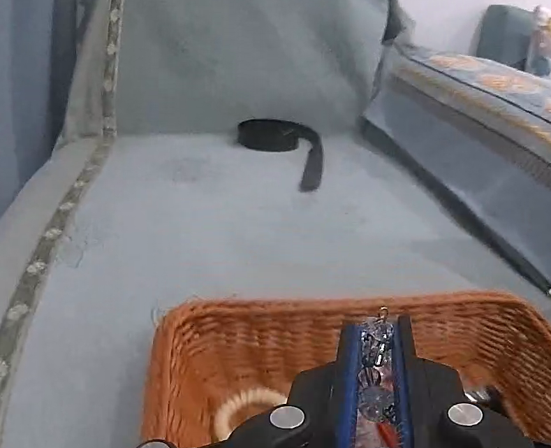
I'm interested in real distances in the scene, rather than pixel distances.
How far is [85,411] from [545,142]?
25.23 inches

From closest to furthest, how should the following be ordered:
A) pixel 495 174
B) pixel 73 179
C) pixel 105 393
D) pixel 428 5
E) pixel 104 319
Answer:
1. pixel 105 393
2. pixel 104 319
3. pixel 495 174
4. pixel 73 179
5. pixel 428 5

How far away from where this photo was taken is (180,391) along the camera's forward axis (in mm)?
253

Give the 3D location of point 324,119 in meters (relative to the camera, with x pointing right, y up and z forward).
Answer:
(0.116, 0.257, 1.038)

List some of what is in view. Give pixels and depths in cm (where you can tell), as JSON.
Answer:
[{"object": "long daybed", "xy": [184, 241], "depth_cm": 52.2}, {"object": "patterned trim band", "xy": [28, 282]}, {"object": "side bolster", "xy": [505, 129], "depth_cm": 60.3}]

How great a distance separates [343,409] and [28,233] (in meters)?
0.58

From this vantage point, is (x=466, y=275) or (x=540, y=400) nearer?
(x=540, y=400)

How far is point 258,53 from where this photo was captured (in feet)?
3.22

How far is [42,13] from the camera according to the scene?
812 mm

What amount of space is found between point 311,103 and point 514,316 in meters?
0.81

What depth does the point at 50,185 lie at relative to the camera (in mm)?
685

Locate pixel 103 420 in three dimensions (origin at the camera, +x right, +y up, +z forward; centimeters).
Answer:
(-13.5, -14.1, 27.9)

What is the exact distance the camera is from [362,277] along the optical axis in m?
0.47

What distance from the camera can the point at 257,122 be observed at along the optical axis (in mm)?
970

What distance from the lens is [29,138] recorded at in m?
0.83

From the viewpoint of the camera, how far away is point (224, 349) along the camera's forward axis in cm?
30.8

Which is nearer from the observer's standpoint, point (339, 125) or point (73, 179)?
point (73, 179)

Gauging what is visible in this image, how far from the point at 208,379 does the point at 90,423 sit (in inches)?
3.97
